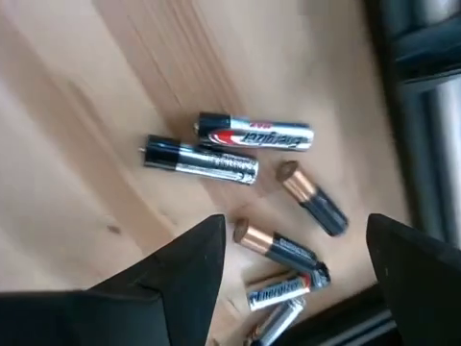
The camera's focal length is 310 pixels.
You're looking through the wrist camera. How would you move to aim straight at the dark battery seen at (266,243)?
To center the dark battery seen at (266,243) on the tool axis, the gripper moves 0.5 inches to the left and 1.3 inches down.
What is the current distance between the fingertips and the silvery battery seen at (268,331)?
The silvery battery seen at (268,331) sits 4.3 inches from the gripper's fingertips.
Robot, how far forward along the gripper's pointing direction is the dark battery seen at (266,243) from your fingertips?
The axial distance from the jaws to the dark battery seen at (266,243) is 1.6 inches.
